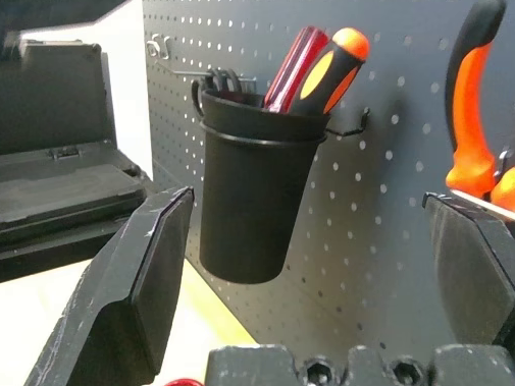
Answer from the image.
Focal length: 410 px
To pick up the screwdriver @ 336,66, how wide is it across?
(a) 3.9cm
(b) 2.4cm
b
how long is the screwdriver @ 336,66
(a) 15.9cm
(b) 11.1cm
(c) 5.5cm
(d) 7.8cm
c
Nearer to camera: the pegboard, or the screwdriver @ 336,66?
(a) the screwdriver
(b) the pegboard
a
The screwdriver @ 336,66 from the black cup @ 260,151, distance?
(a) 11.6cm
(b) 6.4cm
b
